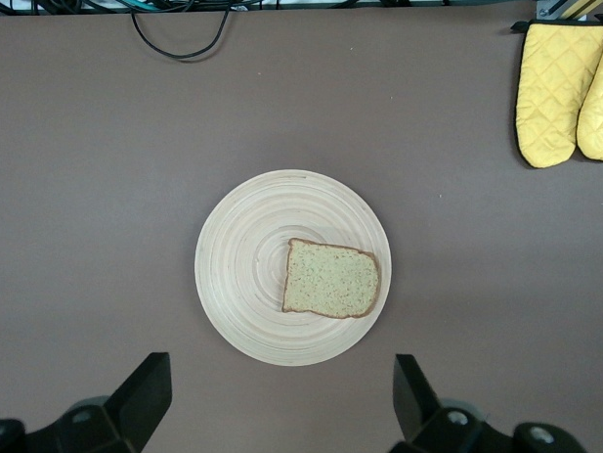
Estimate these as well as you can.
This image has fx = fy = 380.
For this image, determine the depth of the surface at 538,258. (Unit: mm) Around 615mm.
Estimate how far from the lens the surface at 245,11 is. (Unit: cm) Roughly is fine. Around 62cm.
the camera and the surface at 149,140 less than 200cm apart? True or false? True.
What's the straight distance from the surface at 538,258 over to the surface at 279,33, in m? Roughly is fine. Around 0.56m.
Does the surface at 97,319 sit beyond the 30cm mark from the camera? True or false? True.
